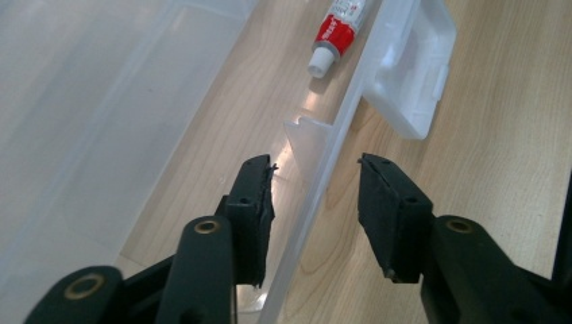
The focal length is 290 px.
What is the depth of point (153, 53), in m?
0.243
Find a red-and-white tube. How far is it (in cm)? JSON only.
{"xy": [341, 23], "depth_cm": 19.9}
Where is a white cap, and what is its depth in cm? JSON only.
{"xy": [323, 57], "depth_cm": 19.5}
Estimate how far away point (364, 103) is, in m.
0.206
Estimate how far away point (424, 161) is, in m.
0.189
